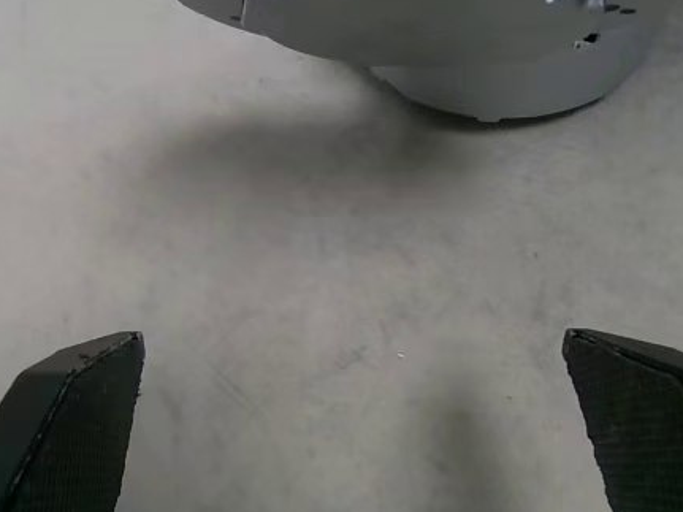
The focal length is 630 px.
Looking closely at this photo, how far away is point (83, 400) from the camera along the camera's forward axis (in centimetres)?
6.8

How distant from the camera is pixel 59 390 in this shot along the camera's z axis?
6.4 cm

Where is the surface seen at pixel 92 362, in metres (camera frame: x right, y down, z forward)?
(-0.030, 0.013, 0.073)

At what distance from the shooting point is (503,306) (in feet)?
0.384

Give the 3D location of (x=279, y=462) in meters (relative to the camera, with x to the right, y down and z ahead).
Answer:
(-0.010, 0.035, 0.103)

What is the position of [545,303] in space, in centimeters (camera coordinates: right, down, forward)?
(3.7, 0.9, 11.6)

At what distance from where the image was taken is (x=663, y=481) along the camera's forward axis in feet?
0.242

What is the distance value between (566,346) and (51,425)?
0.077 meters

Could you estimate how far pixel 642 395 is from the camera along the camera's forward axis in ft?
0.255

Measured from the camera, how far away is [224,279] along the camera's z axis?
124 mm

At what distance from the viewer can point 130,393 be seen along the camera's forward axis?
90 millimetres

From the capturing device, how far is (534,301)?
11.7cm

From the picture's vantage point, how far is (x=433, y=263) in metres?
0.124
